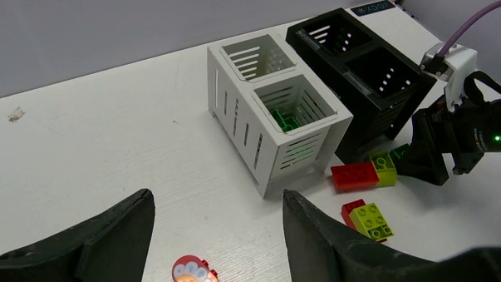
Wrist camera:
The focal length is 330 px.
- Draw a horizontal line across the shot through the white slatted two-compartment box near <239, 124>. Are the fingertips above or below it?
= below
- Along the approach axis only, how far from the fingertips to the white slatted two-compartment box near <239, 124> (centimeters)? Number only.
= 24.0
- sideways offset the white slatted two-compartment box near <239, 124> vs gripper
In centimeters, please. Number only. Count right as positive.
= 1.8
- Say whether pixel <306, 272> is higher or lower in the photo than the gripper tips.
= lower
